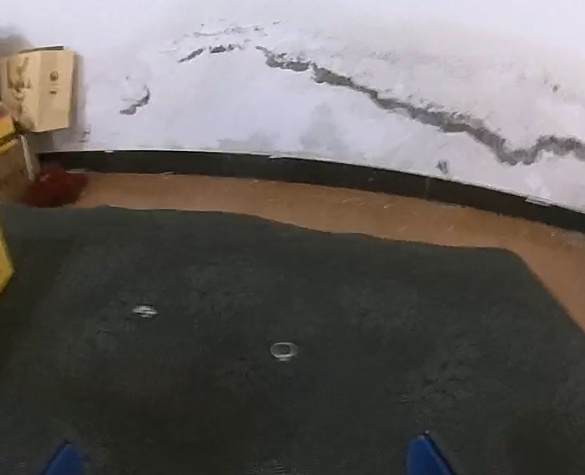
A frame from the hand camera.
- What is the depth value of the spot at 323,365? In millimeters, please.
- About 375 millimeters from the camera.
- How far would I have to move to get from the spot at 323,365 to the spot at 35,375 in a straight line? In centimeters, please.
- It's about 26.1 centimeters.
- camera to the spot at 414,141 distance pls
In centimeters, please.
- 164.5 centimeters from the camera.
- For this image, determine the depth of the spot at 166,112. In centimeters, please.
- The depth is 167.2 centimeters.
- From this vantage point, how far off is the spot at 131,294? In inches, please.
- The camera is 17.3 inches from the spot at 131,294.
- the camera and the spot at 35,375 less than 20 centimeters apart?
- No.
